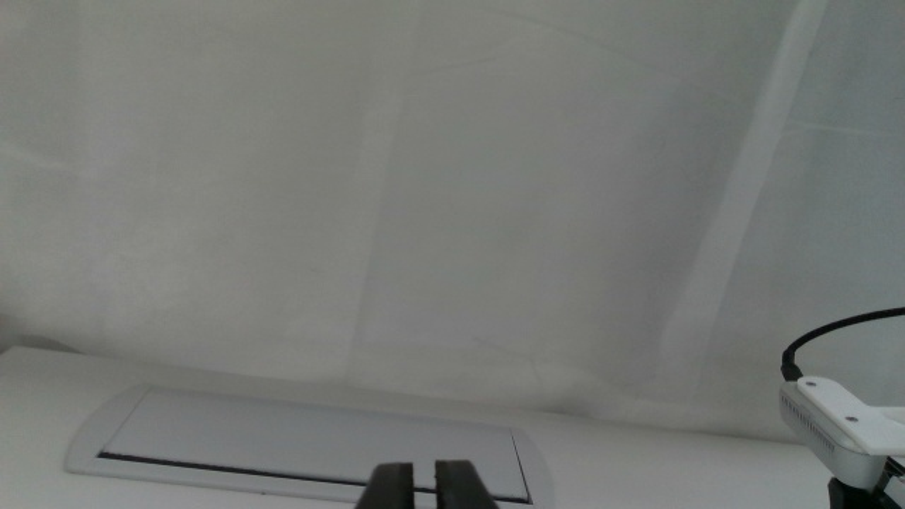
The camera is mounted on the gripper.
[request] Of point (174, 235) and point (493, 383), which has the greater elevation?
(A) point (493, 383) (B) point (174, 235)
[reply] (B) point (174, 235)
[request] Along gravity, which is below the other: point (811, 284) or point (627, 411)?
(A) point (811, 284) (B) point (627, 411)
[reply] (B) point (627, 411)
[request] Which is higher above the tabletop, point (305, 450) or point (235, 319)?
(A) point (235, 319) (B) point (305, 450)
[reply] (A) point (235, 319)
